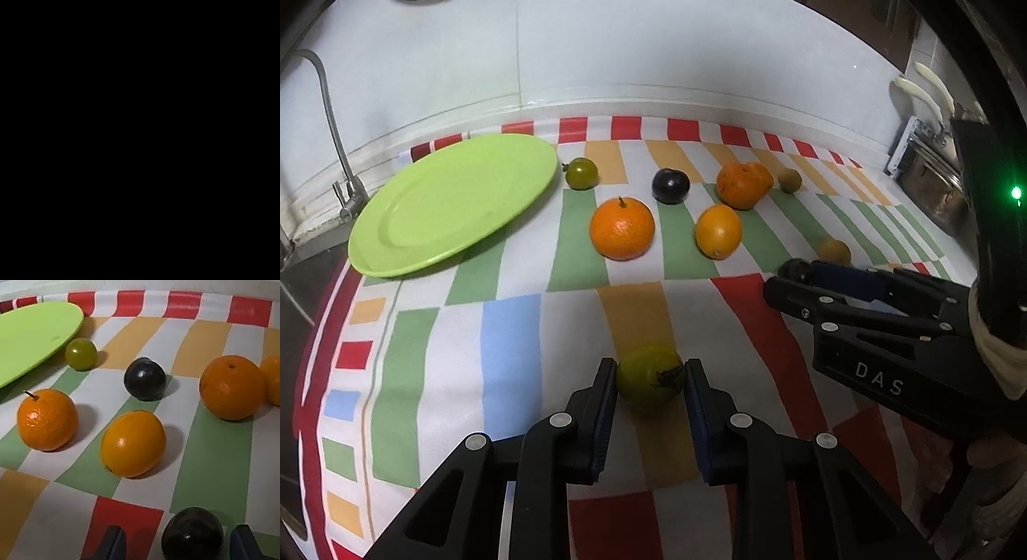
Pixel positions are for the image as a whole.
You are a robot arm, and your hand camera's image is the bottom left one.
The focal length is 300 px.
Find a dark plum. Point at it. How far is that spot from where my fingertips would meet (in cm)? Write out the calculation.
Where the fingertips would meet: pixel (180, 534), depth ~ 12.9 cm
Dark plum: pixel (191, 538), depth ~ 11.5 cm
Forward = object depth - fingertip depth = 11.5 - 12.9 = -1.4 cm
Right of the fingertips ~ 0.4 cm
Down from the fingertips ~ -0.2 cm
Distance = sqrt(forward**2 + right**2 + down**2) = sqrt((-1.4)**2 + 0.4**2 + (-0.2)**2) = 1.5 cm
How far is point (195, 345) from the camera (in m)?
0.26
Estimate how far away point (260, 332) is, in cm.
27.1
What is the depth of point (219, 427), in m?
0.18
